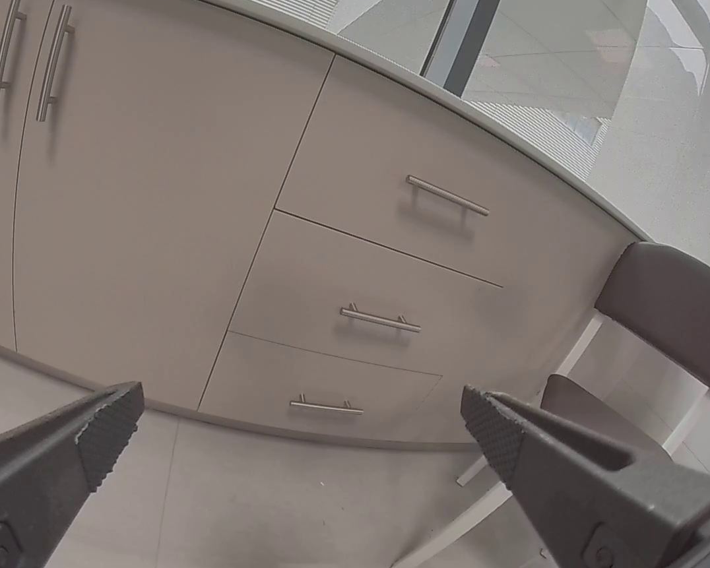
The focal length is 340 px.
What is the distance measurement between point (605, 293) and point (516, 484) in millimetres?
808

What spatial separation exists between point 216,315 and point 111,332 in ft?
0.62

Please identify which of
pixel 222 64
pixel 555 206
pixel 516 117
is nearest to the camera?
pixel 222 64

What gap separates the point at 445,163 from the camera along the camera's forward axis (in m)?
0.47

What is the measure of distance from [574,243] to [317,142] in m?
0.54

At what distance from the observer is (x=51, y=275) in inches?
15.94

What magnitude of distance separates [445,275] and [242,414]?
0.47 m

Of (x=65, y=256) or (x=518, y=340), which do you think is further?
(x=518, y=340)

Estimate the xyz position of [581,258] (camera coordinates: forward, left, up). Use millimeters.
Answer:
(660, -474, 38)

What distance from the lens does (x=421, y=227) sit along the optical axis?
1.699 feet

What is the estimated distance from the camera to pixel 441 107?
42.6 centimetres

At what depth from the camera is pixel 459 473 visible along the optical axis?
3.157ft

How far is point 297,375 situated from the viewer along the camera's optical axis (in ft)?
2.04

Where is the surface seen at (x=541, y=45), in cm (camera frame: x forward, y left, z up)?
(89.8, -64.9, 74.2)

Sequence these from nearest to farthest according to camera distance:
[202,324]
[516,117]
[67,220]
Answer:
[67,220], [202,324], [516,117]

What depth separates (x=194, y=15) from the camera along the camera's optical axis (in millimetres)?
289

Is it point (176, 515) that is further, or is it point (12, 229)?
point (176, 515)

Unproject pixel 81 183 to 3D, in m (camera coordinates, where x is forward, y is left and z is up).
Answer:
(0.352, 0.364, 0.123)

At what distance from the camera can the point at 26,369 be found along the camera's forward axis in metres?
0.54

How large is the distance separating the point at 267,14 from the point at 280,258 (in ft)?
1.07

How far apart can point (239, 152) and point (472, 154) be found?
1.094 ft

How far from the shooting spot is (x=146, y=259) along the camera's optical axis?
1.423ft
